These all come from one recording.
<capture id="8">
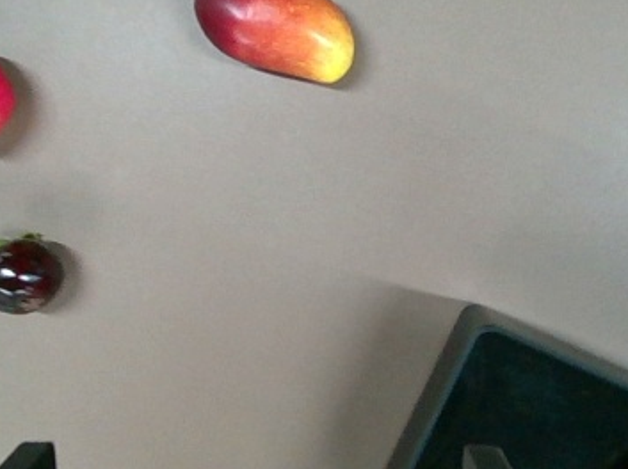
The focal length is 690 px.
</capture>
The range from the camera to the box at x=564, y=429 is 54 centimeters.
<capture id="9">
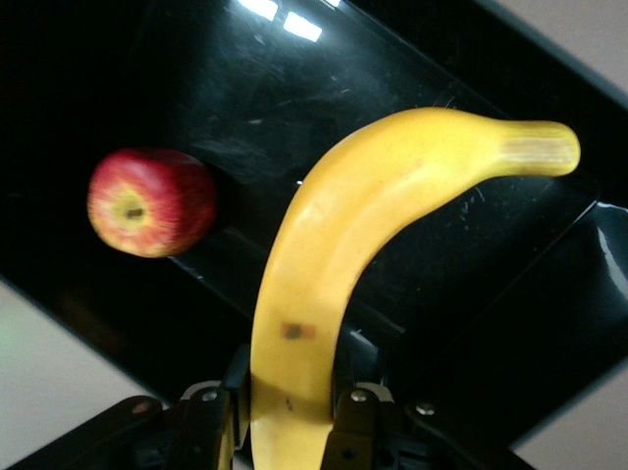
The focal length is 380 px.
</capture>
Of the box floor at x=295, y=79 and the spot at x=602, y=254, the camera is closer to the spot at x=602, y=254.
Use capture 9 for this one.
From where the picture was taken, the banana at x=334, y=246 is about 13 centimeters away.
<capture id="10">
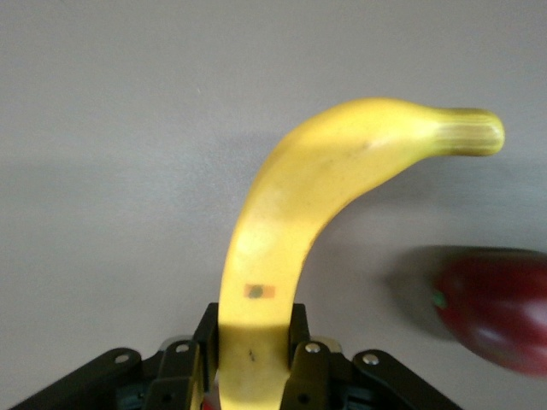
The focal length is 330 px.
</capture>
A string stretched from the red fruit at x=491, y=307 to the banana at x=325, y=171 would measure 12 centimeters.
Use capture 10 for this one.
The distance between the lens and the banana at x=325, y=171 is 12 centimeters.
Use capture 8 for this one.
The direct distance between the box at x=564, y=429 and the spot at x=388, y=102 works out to 29 centimeters.
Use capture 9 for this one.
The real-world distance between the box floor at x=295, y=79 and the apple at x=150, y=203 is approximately 12 centimeters.
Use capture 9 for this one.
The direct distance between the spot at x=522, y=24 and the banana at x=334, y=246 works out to 10 centimeters.
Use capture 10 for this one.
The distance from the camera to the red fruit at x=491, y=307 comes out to 16 centimeters.
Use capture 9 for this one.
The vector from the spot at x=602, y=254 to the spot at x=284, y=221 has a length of 17 centimeters.
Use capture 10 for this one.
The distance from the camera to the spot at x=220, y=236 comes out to 23 centimeters.
